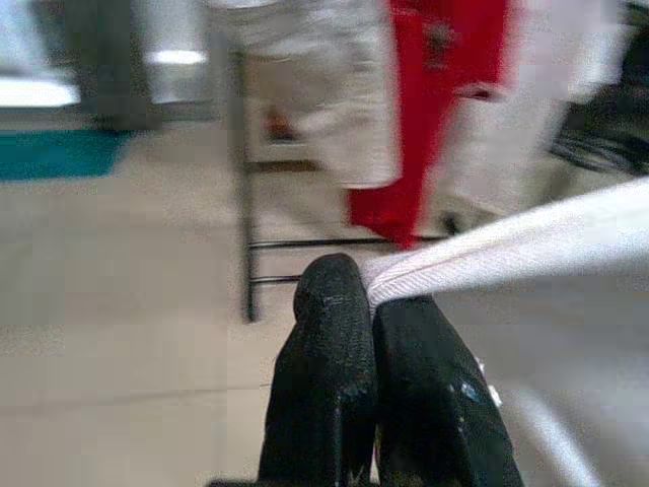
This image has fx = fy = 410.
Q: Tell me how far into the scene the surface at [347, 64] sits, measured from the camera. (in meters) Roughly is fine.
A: Roughly 0.69 m.
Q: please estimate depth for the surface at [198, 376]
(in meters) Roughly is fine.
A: About 0.88 m.
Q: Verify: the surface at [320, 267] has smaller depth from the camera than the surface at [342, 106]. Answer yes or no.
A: yes
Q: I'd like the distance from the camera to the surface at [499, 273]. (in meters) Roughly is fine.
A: The camera is 0.07 m from the surface at [499, 273].
